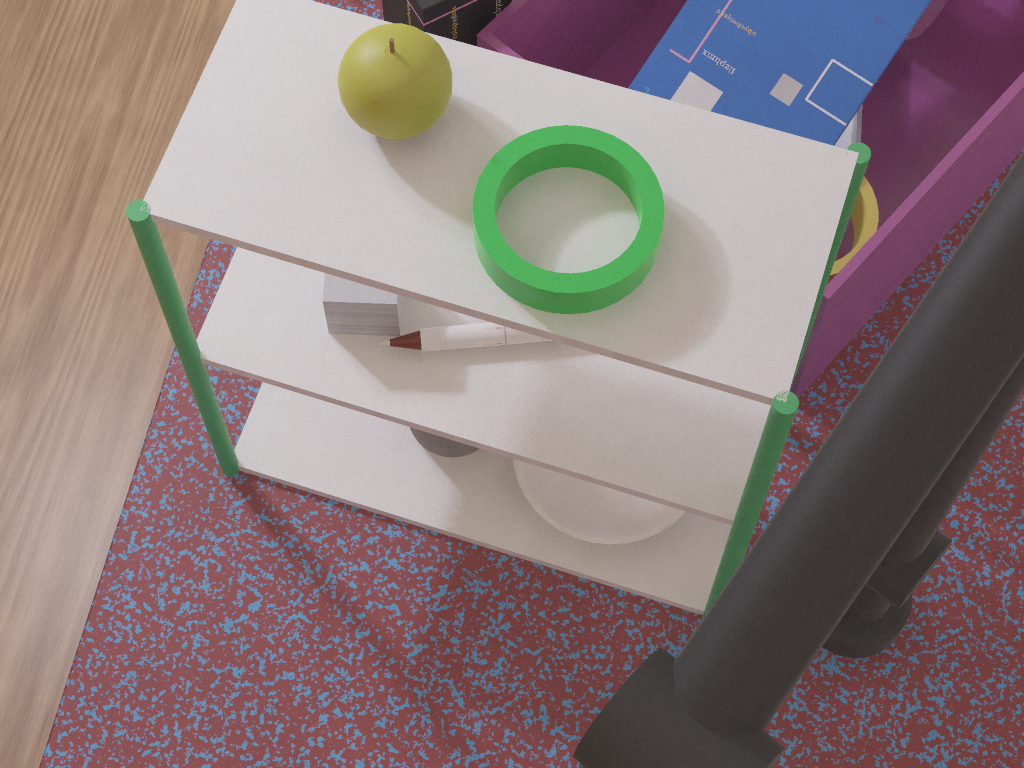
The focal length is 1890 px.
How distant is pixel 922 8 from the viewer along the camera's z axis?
131.3cm

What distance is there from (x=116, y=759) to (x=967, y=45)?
83.3 centimetres

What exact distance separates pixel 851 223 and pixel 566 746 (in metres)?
0.449

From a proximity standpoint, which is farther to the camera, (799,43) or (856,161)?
(799,43)

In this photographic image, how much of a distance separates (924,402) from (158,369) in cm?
148.9

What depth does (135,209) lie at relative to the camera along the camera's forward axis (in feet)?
3.268

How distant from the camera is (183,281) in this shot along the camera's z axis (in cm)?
210.5

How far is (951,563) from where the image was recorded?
51.41 inches

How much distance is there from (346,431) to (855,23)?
456mm

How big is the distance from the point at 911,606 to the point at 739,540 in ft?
0.645

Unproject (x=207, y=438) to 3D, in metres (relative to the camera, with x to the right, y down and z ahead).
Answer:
(-0.216, 0.039, 1.341)

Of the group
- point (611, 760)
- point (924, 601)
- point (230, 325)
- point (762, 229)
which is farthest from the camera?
point (924, 601)

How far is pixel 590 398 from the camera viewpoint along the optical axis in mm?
1149

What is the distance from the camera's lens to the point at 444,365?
1158 millimetres

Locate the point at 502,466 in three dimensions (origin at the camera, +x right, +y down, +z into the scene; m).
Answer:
(-0.007, 0.058, 1.324)

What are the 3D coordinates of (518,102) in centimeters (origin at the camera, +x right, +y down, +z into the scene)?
(0.4, -15.2, 102.4)

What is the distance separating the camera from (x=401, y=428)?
52.59 inches

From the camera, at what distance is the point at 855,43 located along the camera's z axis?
51.75 inches

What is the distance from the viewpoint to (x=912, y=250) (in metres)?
1.336

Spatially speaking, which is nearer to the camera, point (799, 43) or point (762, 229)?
point (762, 229)

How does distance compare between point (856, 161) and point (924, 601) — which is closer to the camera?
point (856, 161)

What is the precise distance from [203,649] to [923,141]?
656mm

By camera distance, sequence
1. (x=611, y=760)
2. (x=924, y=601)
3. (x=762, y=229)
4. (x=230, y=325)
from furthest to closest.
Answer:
(x=924, y=601), (x=230, y=325), (x=762, y=229), (x=611, y=760)
